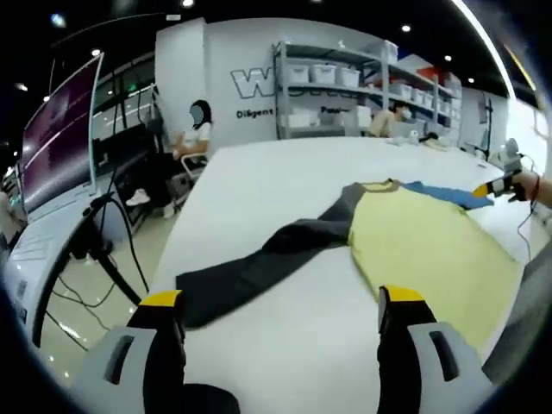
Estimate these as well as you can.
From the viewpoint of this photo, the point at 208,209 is 38 cm away.
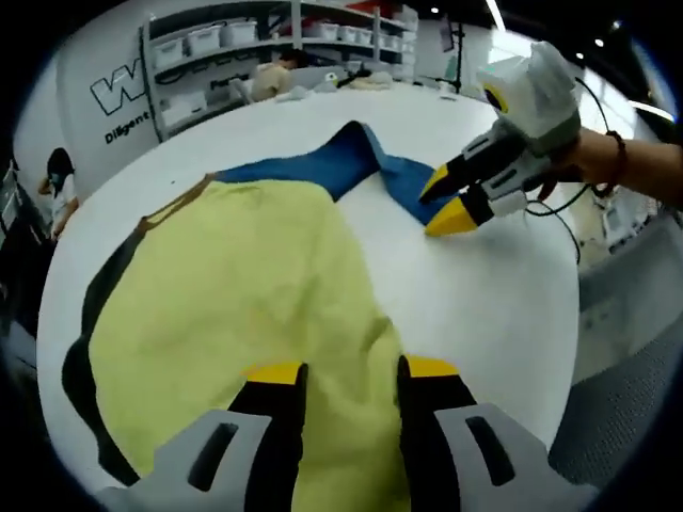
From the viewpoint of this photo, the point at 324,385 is 10 cm away.
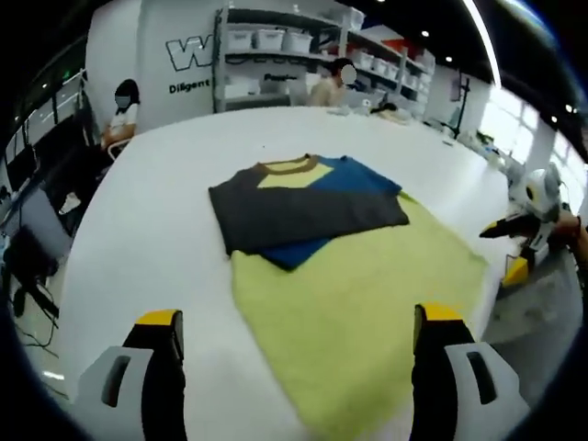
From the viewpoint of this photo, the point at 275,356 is 14 cm away.
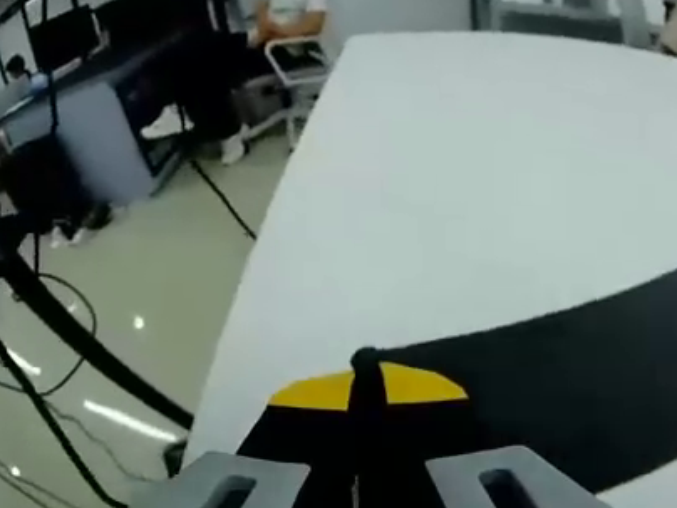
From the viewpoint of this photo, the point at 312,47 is 152 cm away.
